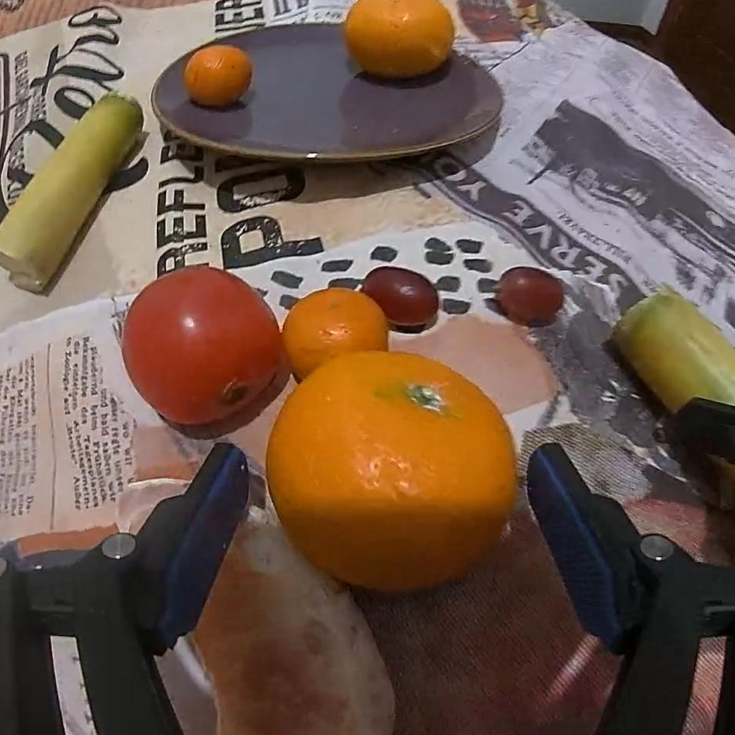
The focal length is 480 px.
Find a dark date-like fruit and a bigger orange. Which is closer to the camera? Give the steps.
Dark date-like fruit: pixel (408, 300), depth: about 16.3 cm
Bigger orange: pixel (390, 458), depth: about 9.0 cm
Compare the depths: 9.0 < 16.3
Answer: bigger orange
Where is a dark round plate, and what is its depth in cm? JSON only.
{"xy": [309, 104], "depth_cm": 24.0}
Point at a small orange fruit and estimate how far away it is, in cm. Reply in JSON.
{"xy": [399, 31], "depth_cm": 23.3}
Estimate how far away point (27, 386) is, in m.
0.144
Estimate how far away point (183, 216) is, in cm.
19.1
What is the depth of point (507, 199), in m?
0.214
